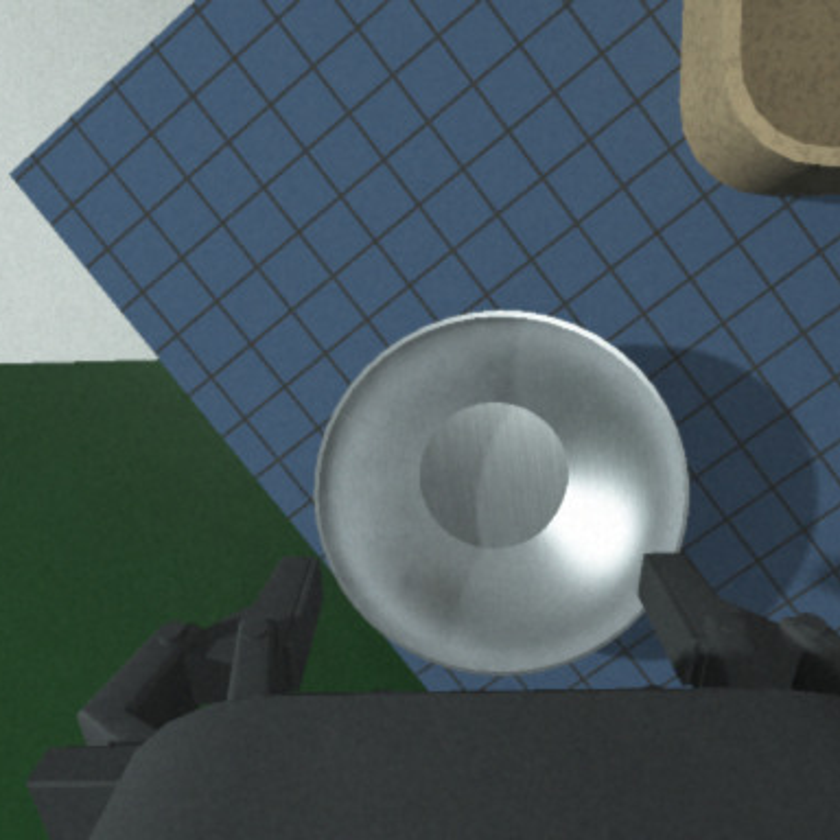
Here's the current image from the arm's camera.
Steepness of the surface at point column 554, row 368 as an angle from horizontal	44 deg
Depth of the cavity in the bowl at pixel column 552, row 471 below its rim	3.8 centimeters
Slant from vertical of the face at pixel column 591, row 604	35 deg
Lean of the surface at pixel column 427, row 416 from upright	56 deg
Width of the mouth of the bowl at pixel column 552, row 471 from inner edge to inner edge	12.8 centimeters
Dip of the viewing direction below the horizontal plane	82 deg
